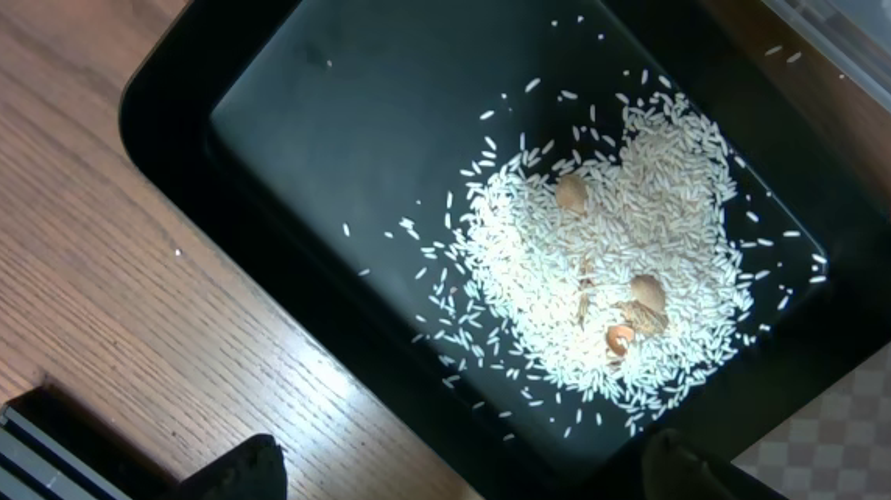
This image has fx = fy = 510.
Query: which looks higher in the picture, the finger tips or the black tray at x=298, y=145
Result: the black tray at x=298, y=145
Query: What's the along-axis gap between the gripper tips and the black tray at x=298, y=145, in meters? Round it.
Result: 0.16m
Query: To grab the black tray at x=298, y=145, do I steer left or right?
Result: left
